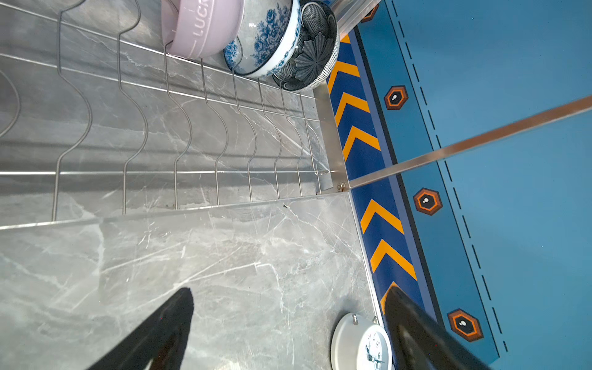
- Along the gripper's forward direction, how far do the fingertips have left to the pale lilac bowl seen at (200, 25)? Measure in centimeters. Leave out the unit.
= 16.6
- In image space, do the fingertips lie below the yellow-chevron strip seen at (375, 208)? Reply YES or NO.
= YES
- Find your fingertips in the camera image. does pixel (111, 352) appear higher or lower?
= lower
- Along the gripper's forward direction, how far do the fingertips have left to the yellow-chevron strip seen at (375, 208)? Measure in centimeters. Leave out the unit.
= 32.7
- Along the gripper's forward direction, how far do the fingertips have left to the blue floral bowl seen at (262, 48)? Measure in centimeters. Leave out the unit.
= 28.7
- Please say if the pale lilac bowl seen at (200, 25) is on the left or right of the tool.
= left
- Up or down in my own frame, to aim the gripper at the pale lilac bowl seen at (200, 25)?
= up
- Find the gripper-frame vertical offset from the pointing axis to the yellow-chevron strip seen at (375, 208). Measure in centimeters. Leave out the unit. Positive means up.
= -17.0
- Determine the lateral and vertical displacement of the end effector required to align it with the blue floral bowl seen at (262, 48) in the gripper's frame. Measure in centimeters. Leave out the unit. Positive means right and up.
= (-4.3, 11.4)
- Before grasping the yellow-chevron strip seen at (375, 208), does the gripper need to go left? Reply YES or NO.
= NO
